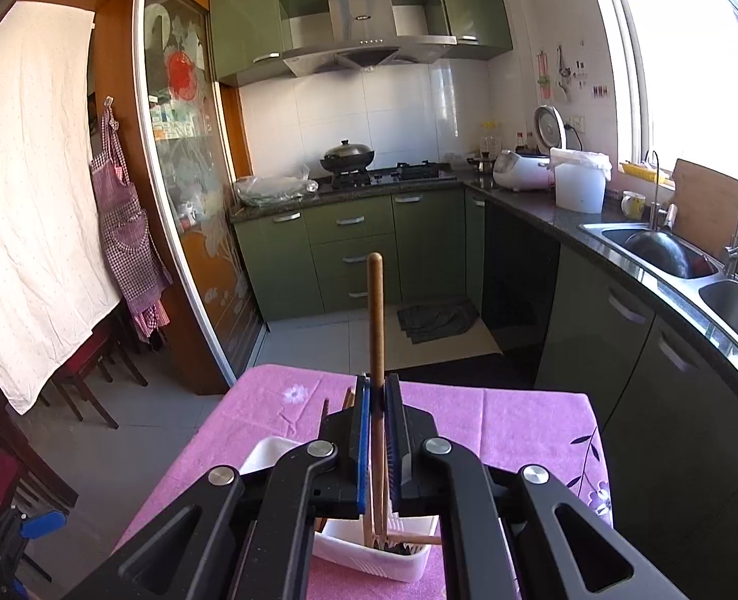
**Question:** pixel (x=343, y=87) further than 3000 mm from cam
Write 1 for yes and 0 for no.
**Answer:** 0

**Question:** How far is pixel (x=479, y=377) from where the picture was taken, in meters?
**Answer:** 1.402 m

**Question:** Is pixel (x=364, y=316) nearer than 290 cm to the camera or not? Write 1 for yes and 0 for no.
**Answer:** 1

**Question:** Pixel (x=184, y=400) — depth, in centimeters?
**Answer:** 148.1 cm

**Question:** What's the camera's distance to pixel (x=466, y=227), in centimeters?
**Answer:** 168.9 cm

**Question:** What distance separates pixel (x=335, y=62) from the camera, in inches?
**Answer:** 59.6 in

